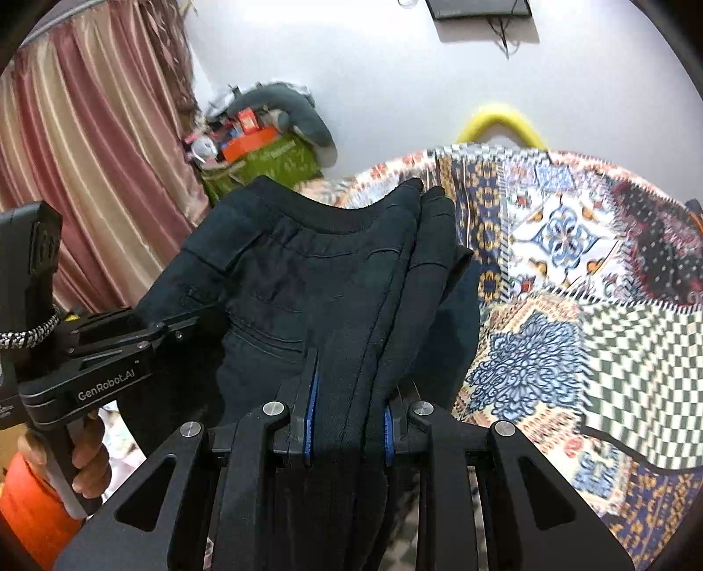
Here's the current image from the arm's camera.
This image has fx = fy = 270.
How far away does the point at (176, 206) sit from the point where this was shot? (in centimeters) No need to be exact. -> Roughly 130 cm from the viewpoint.
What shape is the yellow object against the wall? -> The visible part of it is curved like an arch.
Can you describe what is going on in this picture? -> Grippers are holding up a dark folded garment in front of a patchwork-patterned cover, with a striped curtain and a pile of items in the background and a hand on a gripper at the left.
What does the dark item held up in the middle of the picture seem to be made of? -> Fabric, possibly denim
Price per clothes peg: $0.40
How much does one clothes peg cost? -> $0.40
How long would a straight line from the point at (425, 115) to the black pants seen at (316, 281) be? (in centimeters) No need to be exact. -> It's about 119 cm.
